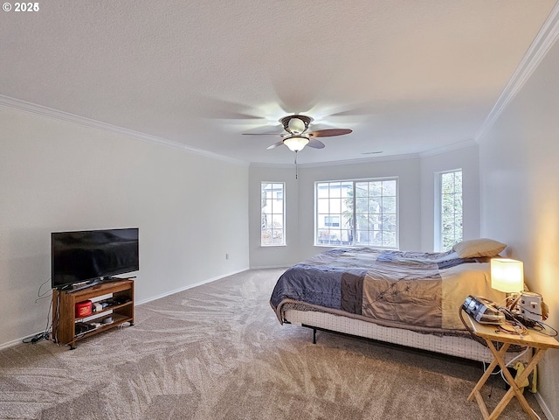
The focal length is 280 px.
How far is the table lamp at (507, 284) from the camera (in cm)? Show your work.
Endpoints: (507, 258), (507, 303)
Actual span ~ 31.8 cm
Apparent span = 303 - 258 = 45 px
Depth = focal length * actual span / apparent span = 280 * 31.8 / 45 = 197.9 cm
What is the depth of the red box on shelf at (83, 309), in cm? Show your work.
Endpoints: (83, 300), (83, 317)
Actual span ~ 17.6 cm
Apparent span = 317 - 300 = 17 px
Depth = focal length * actual span / apparent span = 280 * 17.6 / 17 = 289.9 cm
